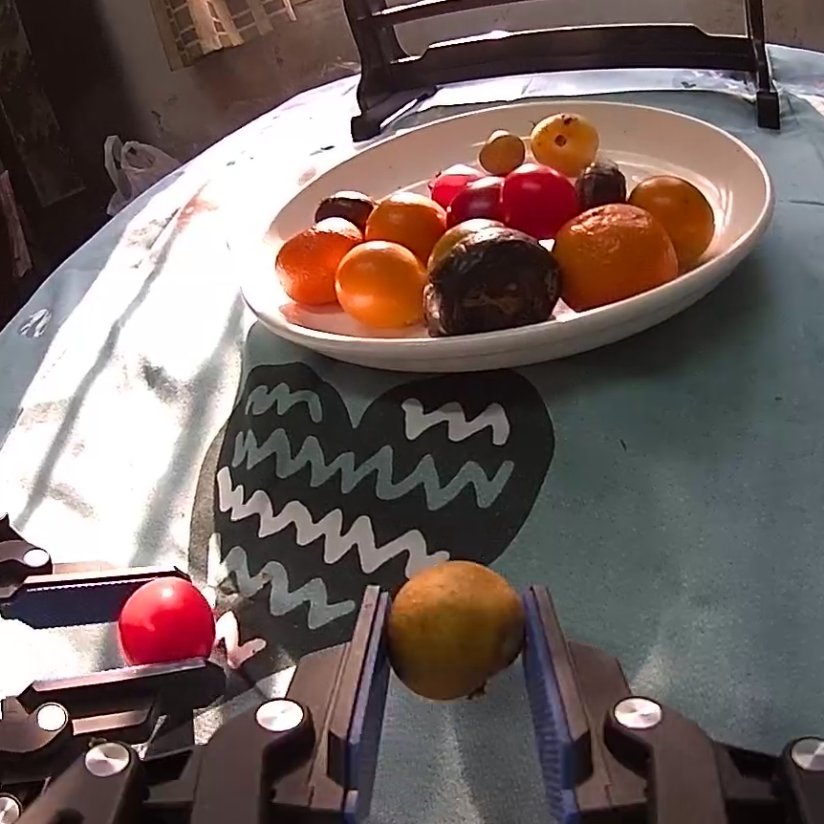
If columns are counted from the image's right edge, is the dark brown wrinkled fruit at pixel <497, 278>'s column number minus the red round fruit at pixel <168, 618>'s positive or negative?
Negative.
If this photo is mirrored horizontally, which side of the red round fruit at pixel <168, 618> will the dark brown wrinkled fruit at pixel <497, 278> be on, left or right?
Left.
